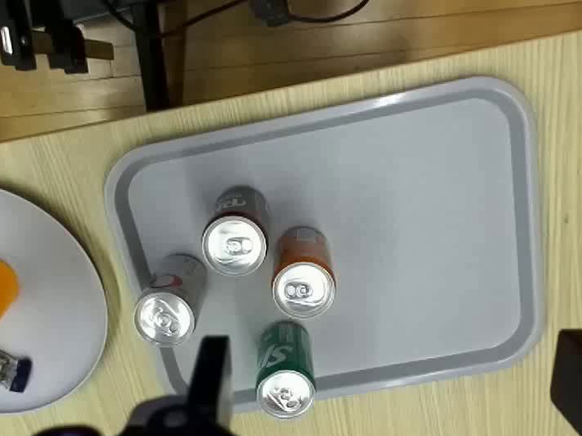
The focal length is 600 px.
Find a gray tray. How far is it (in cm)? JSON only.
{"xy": [400, 169], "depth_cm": 58.1}
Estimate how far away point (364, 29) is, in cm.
121.6
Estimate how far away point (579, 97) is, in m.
0.555
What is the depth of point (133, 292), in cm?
62.0
